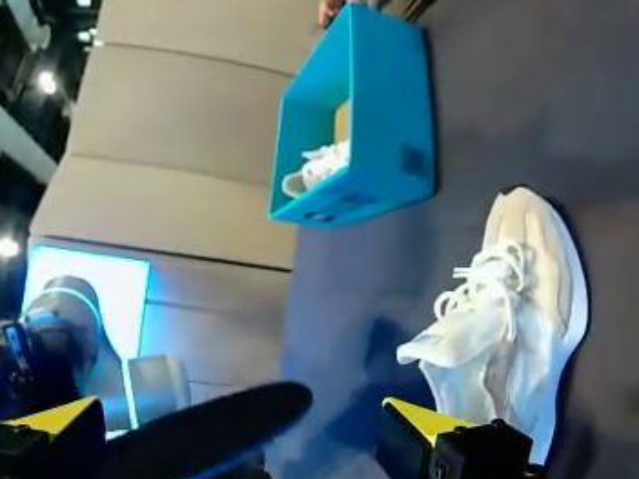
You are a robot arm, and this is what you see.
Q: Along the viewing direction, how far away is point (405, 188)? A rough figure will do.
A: 0.5 meters.
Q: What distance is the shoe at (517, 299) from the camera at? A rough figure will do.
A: 0.3 meters.
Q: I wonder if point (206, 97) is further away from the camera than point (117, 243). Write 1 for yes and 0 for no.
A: 1
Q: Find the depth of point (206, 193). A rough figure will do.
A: 2.3 meters.
